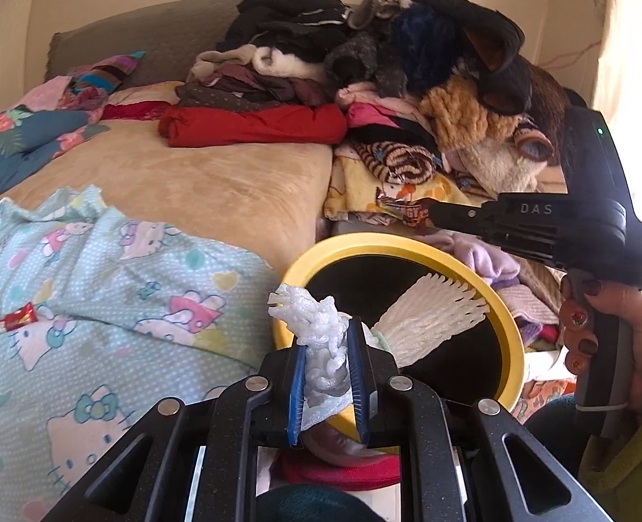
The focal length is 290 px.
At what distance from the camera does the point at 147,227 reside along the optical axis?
0.31 m

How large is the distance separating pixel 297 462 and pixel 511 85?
0.89m

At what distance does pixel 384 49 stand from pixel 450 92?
0.24 meters

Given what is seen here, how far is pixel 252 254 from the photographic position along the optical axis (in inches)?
13.78

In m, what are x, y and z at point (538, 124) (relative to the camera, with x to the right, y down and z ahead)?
(0.638, -0.404, 0.588)

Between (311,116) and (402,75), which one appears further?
(311,116)

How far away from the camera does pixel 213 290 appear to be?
0.27m

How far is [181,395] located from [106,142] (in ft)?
2.83

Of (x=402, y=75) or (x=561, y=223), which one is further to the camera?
(x=402, y=75)

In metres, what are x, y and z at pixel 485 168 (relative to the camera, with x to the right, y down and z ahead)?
(0.450, -0.255, 0.664)

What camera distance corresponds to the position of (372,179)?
2.489ft

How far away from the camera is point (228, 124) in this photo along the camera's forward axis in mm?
639

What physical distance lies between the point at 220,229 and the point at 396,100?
607 millimetres

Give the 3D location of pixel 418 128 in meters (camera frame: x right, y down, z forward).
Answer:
(0.274, -0.374, 0.715)

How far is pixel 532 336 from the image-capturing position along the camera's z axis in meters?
0.41

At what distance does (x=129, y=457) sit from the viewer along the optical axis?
45 mm

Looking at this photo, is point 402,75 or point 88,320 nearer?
point 88,320

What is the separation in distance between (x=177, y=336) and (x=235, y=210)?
241 millimetres

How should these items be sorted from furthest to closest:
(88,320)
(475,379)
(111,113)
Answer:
1. (111,113)
2. (475,379)
3. (88,320)

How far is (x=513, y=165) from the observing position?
2.033 ft

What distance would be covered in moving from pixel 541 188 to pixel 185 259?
0.91m

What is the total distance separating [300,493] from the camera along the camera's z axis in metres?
0.15

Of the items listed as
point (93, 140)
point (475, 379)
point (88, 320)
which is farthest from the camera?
point (93, 140)
